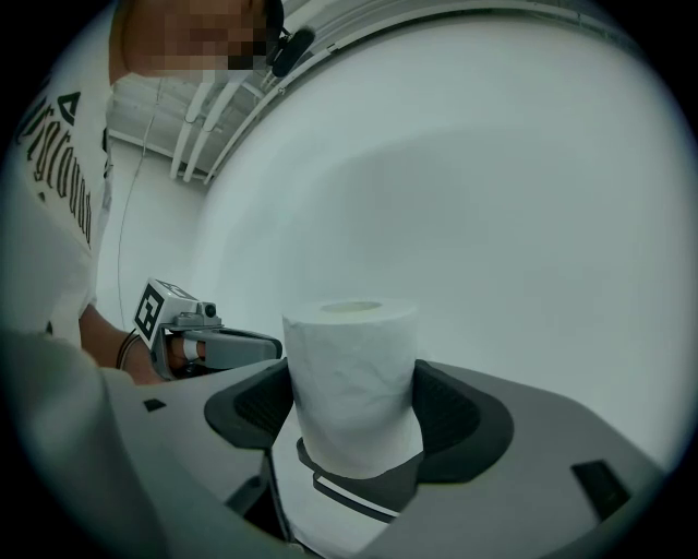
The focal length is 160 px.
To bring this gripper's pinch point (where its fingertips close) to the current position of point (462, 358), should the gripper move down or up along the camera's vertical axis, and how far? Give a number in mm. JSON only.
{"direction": "down", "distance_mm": 43}

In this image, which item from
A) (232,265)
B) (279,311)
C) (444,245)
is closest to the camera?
(444,245)

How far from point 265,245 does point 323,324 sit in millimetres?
441

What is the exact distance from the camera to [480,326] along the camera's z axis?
0.525 feet

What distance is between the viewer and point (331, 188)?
319 mm

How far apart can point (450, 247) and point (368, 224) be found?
0.430 feet

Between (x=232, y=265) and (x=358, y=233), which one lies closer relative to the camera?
(x=358, y=233)

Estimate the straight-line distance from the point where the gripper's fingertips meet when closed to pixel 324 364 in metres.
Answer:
0.048

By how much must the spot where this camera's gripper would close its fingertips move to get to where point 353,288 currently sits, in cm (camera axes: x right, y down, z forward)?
(1.1, -3.6, 15.0)

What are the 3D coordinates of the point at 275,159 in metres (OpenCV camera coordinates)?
(-0.280, -0.437, 0.501)

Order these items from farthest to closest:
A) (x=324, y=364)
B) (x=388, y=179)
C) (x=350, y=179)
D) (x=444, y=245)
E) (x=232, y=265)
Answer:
(x=232, y=265) → (x=350, y=179) → (x=388, y=179) → (x=444, y=245) → (x=324, y=364)

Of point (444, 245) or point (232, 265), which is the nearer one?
point (444, 245)

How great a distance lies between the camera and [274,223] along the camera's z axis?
1.367 feet

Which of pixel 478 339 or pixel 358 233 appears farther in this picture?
pixel 358 233

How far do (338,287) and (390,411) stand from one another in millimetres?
215

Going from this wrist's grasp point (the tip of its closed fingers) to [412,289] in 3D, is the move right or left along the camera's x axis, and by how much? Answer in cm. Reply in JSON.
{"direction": "right", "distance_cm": 8.8}

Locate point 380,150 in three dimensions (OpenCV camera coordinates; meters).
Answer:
(0.056, -0.246, 0.268)

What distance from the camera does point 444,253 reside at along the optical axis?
19.4cm

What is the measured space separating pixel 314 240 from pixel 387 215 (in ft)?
0.497

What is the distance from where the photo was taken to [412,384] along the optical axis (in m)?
0.077

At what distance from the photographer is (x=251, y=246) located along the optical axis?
0.474 meters

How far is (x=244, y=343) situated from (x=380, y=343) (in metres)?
0.136

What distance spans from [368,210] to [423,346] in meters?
0.223

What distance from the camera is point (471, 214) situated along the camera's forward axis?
7.05 inches

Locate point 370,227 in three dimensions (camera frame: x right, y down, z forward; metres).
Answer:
(0.031, -0.081, 0.256)

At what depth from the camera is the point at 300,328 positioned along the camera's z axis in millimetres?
66

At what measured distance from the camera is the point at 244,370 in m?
0.064
